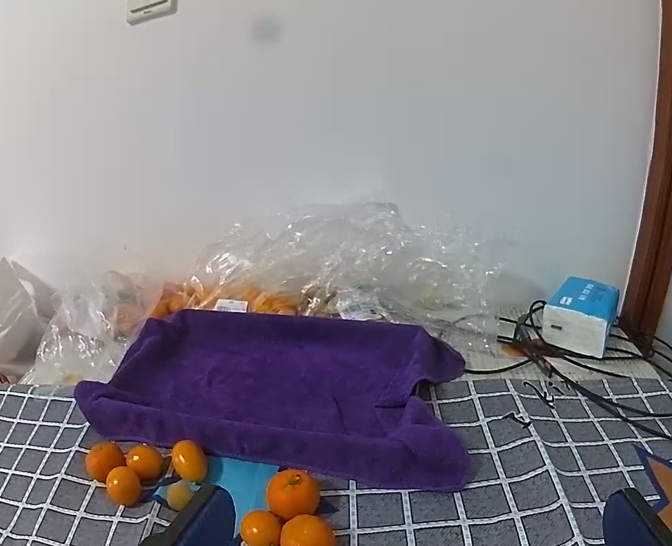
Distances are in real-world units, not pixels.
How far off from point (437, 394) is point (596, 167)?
0.44 metres

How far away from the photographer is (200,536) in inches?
3.29

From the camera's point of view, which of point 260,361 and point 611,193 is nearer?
point 260,361

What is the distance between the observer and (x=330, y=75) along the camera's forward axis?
581 mm

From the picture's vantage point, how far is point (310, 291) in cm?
60.7

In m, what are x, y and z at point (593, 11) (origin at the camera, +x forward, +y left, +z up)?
(0.487, -0.347, 0.424)

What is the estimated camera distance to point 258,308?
581 mm

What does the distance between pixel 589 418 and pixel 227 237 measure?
51.9 cm

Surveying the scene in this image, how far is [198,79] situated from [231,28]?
90 millimetres

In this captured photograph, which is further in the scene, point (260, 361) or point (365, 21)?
point (365, 21)

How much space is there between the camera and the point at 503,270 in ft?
2.10

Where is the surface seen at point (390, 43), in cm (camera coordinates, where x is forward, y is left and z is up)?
(55.6, -6.0, 33.1)

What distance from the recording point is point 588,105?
54.0cm

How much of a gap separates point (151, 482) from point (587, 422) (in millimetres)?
432

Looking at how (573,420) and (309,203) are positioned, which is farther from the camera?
(309,203)

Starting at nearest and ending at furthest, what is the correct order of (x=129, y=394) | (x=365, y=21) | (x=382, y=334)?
(x=129, y=394) < (x=382, y=334) < (x=365, y=21)

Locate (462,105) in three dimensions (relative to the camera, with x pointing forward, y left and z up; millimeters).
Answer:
(573, -167, 247)

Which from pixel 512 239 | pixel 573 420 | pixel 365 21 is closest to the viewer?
pixel 573 420

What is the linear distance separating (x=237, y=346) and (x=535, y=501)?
15.41 inches

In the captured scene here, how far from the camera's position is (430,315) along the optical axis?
56.8 cm

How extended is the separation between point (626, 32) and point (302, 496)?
0.74 m

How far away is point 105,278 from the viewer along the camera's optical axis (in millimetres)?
584

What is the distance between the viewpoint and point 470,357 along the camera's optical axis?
0.50 meters
